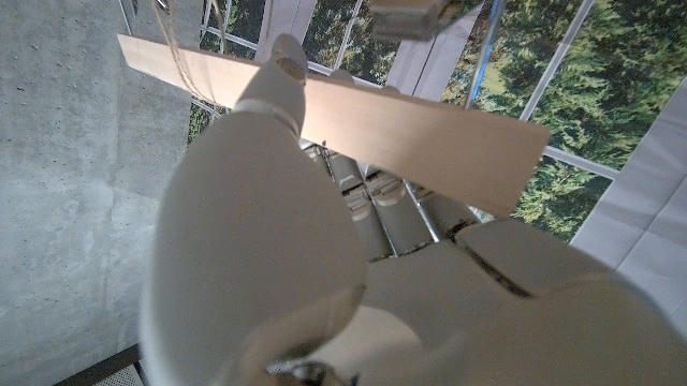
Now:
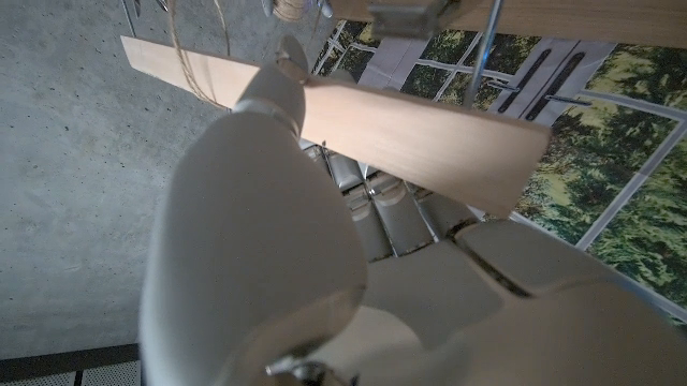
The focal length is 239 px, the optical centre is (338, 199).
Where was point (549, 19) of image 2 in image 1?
out of view
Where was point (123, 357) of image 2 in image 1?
[112, 369]
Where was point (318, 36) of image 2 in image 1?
out of view
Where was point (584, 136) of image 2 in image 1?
[513, 13]
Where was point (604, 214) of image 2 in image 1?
[534, 94]
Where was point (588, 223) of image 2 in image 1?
[521, 106]
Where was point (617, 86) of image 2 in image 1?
out of view
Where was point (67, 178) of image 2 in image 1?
out of view
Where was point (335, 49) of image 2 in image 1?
out of view
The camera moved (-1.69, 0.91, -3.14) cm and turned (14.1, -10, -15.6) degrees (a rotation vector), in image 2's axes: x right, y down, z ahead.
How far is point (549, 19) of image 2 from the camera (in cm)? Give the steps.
In image 1: out of view, so can't triangulate
Estimated depth ≈ 39.9 cm
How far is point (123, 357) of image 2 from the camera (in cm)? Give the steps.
In image 1: (112, 369)
Lens distortion: small, but non-square pixels can throw off triangulation
Estimated depth ≈ 102.3 cm
